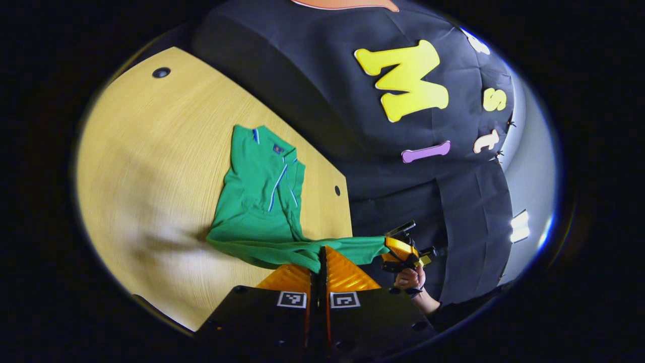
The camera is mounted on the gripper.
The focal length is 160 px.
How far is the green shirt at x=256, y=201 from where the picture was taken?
The depth is 321 mm.

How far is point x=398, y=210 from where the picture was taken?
The depth is 978 mm.

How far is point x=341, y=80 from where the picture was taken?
The depth is 361 mm.

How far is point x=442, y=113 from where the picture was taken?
The depth is 436 mm.

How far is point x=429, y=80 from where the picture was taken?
The depth is 330 mm.

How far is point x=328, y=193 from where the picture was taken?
The depth is 652 mm.

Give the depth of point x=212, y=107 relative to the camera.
About 275 mm from the camera.

